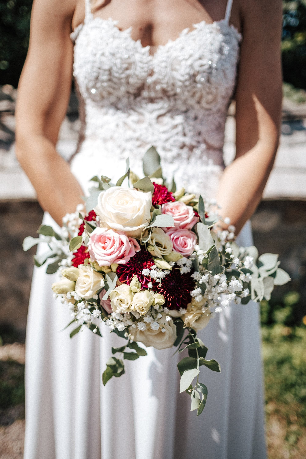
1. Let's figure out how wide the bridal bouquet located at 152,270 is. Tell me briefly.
Around 352 mm, I'd say.
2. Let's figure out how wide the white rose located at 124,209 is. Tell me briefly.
Around 77 mm, I'd say.
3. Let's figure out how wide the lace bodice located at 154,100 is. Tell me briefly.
Around 301 mm, I'd say.
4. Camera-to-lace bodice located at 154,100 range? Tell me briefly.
902 mm.
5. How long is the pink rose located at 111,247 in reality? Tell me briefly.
72 mm.
